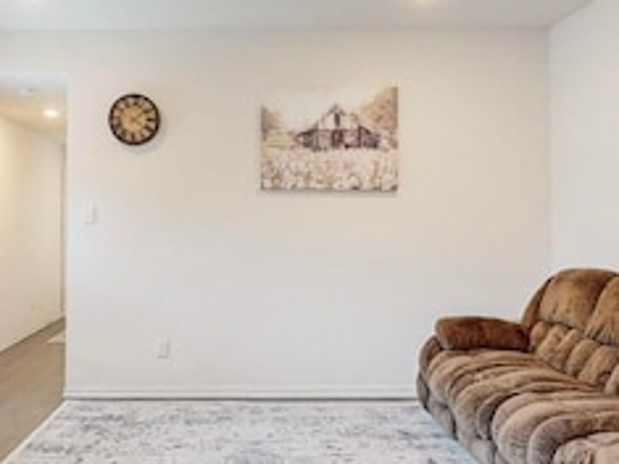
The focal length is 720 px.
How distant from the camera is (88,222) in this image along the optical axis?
4.76m

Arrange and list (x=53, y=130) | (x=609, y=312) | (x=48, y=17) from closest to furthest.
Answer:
(x=609, y=312), (x=48, y=17), (x=53, y=130)

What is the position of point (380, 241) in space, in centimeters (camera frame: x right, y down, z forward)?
(45, 6, 497)

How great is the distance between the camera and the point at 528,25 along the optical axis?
16.4 ft

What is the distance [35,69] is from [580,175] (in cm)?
364

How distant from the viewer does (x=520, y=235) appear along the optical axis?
5094 mm

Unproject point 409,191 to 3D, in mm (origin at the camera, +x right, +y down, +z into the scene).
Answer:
(642, -284, 4993)

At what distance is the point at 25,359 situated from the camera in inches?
236

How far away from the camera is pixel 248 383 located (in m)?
4.89

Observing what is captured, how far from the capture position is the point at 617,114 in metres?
4.30

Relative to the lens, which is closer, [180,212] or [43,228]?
[180,212]

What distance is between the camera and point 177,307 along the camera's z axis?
4832mm

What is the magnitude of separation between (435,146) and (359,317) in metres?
1.27

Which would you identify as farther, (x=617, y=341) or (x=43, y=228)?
(x=43, y=228)

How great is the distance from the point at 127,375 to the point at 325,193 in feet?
6.00

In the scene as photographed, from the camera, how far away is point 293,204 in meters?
4.92

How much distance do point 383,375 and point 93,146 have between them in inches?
98.7

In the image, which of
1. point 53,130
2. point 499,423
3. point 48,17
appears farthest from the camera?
point 53,130

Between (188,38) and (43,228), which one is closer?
(188,38)

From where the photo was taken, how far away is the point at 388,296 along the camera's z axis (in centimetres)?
498

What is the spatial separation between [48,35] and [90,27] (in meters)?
0.32

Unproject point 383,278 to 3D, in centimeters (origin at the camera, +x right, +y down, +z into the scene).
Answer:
(46, 31, 497)

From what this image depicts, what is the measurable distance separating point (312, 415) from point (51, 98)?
328 centimetres
